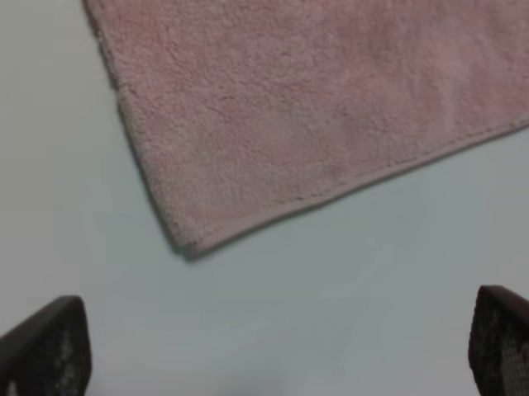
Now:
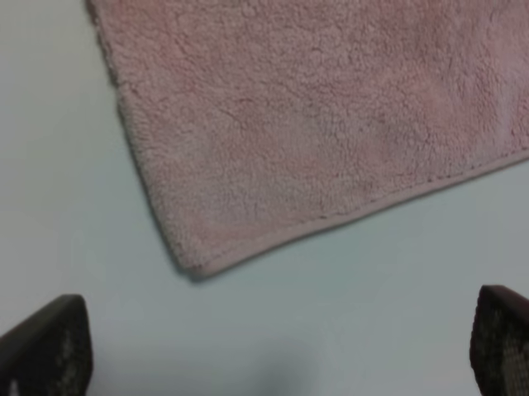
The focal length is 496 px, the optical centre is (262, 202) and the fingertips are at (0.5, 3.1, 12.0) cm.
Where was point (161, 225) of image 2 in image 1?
[159, 208]
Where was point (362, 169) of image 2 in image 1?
[331, 156]
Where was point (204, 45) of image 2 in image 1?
[191, 52]
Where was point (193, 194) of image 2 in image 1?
[187, 179]
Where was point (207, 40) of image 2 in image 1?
[193, 47]
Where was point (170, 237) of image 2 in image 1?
[168, 218]
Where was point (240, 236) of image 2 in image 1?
[229, 216]
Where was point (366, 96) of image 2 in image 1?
[330, 92]
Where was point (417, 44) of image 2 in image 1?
[370, 48]
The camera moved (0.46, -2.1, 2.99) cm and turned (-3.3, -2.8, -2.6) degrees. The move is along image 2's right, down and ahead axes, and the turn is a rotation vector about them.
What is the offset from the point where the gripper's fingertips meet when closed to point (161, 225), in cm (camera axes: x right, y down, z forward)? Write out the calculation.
In image 1: (159, 208)
Lens distortion: small
Corrected for the turn = (159, 208) rotated by (3.3, 2.8, 2.6) degrees = (184, 175)
Shift in y = 175 - 225 = -50 px
Pixels from centre = 175 - 202 = -27 px
Depth = (focal length * move down - pixels from centre * move ahead) / shift = (496 * (-2.1) - (-27) * 2.99) / (-50) = (-1041.6 - (-80.73)) / (-50) = -960.87 / (-50) = 19.2 cm
Right of the camera = (x - centre x) * depth / focal length = (161 - 262) * 19.2 / 496 = -3.9 cm
Down from the camera = (y - centre y) * depth / focal length = (225 - 202) * 19.2 / 496 = 0.9 cm
From the fingertips = (right, down, depth) - fingertips = (-3.9, 0.9, 19.2) - (0.5, 3.1, 12.0) = (-4.4, -2.2, 7.2) cm
Is that point where the fingertips would close? no
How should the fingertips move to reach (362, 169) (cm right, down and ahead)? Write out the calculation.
In image 1: (331, 156)
Lens distortion: small
Corrected for the turn = (331, 156) rotated by (3.3, 2.8, 2.6) degrees = (359, 130)
Shift in y = 130 - 169 = -39 px
Pixels from centre = 130 - 202 = -72 px
Depth = (focal length * move down - pixels from centre * move ahead) / shift = (496 * (-2.1) - (-72) * 2.99) / (-39) = (-1041.6 - (-215.28)) / (-39) = -826.32 / (-39) = 21.2 cm
Right of the camera = (x - centre x) * depth / focal length = (362 - 262) * 21.2 / 496 = 4.3 cm
Down from the camera = (y - centre y) * depth / focal length = (169 - 202) * 21.2 / 496 = -1.4 cm
From the fingertips = (right, down, depth) - fingertips = (4.3, -1.4, 21.2) - (0.5, 3.1, 12.0) = (3.8, -4.5, 9.2) cm
Is that point where the fingertips would close? no
